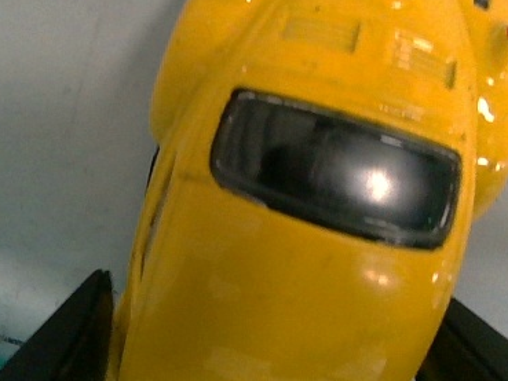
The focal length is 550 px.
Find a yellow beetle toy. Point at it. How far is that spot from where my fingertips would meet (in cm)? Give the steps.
Where the fingertips would meet: at (244, 273), depth ≈ 10.2 cm
Yellow beetle toy: at (307, 234), depth ≈ 6.5 cm
Forward = object depth − fingertip depth = 6.5 − 10.2 = -3.7 cm
Right of the fingertips ≈ 0.4 cm
Down from the fingertips ≈ -1.2 cm
Straight-line distance = √(forward² + right² + down²) = √((-3.7)² + 0.4² + (-1.2)²) = 3.9 cm
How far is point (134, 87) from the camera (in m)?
0.093
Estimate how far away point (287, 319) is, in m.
0.068
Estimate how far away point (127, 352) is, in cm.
7.8
